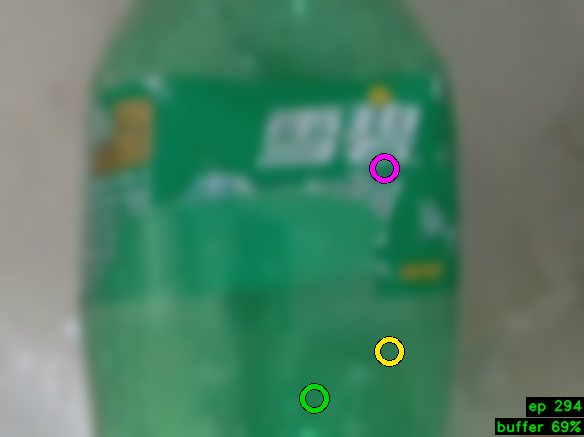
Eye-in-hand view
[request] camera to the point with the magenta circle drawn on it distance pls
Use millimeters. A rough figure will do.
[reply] 93
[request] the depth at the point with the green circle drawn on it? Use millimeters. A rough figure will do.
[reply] 92
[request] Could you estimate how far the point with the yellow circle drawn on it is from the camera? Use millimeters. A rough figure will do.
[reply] 94
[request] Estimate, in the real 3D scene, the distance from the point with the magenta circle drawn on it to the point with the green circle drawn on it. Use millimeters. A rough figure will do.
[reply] 32
